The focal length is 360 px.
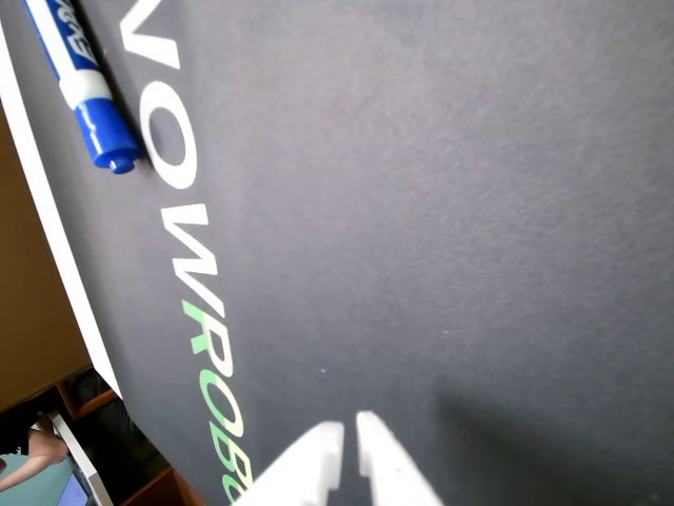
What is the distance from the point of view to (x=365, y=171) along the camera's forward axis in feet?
0.277

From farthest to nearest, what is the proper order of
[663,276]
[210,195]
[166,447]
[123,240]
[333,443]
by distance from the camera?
[166,447]
[123,240]
[210,195]
[333,443]
[663,276]

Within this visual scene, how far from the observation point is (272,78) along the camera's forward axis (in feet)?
0.306

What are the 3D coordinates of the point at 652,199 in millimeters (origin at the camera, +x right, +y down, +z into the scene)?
(47, -9, 54)

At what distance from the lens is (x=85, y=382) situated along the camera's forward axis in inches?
57.15

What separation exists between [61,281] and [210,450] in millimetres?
344

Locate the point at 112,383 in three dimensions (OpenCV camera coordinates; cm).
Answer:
(-22.0, 12.3, 36.2)

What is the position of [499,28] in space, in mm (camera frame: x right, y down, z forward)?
(26, -37, 59)

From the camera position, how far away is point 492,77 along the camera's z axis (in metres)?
0.062

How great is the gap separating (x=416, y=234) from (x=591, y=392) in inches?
1.76

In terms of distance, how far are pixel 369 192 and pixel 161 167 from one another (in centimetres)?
10.1

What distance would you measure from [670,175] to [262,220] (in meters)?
0.096

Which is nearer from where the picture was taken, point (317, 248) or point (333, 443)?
point (333, 443)

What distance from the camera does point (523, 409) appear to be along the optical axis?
0.079 m

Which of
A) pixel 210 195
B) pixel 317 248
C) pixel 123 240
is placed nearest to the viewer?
pixel 317 248

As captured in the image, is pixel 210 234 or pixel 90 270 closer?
pixel 210 234

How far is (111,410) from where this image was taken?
175.1 cm

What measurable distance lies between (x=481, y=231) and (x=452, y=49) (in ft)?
0.109

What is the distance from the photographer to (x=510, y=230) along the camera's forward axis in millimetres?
68

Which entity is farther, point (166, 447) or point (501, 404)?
point (166, 447)

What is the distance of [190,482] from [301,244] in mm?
285

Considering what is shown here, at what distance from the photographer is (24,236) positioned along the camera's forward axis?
15.83 inches

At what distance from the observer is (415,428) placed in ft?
0.338
